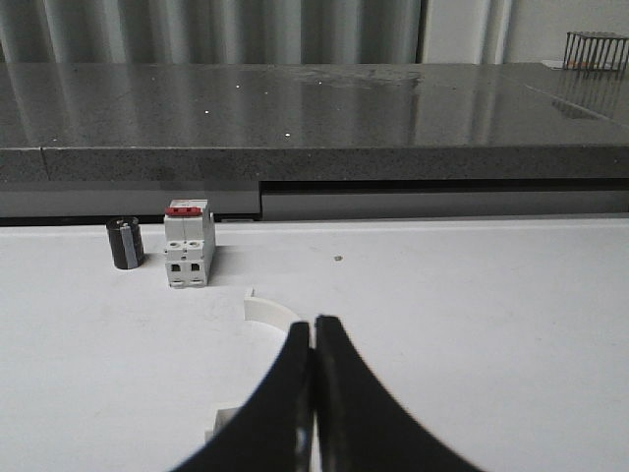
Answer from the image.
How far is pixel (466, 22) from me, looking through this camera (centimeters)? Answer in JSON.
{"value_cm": 107.1}
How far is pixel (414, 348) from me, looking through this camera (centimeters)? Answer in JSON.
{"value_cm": 38.4}
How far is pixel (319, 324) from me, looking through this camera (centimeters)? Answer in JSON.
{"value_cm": 10.9}
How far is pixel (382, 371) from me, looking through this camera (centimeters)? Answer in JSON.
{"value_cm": 36.1}
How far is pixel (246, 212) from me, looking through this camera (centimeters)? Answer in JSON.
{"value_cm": 57.2}
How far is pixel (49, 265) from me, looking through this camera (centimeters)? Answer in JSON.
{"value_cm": 48.9}
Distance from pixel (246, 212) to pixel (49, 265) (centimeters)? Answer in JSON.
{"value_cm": 21.0}
